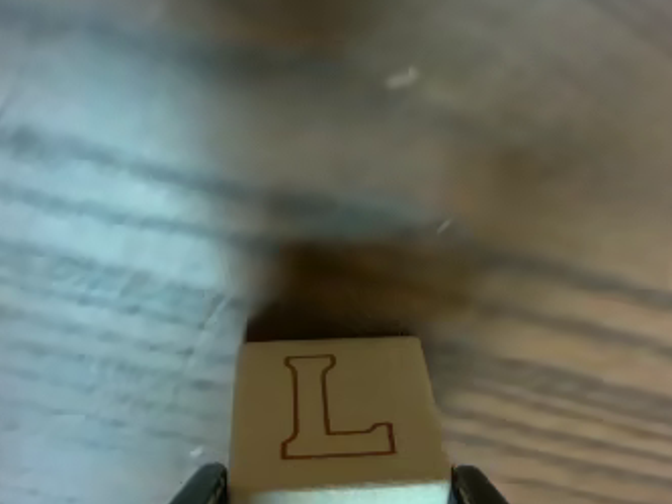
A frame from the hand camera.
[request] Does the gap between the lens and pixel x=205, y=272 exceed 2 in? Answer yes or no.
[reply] Yes.
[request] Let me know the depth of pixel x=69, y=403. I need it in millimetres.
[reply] 121 mm.
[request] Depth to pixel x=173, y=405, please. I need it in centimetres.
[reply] 12.2 cm.
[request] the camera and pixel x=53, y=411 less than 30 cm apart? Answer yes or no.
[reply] Yes.
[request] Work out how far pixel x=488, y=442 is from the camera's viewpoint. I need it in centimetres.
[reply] 13.2 cm.
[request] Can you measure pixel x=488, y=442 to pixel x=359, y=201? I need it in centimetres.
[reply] 6.4 cm.
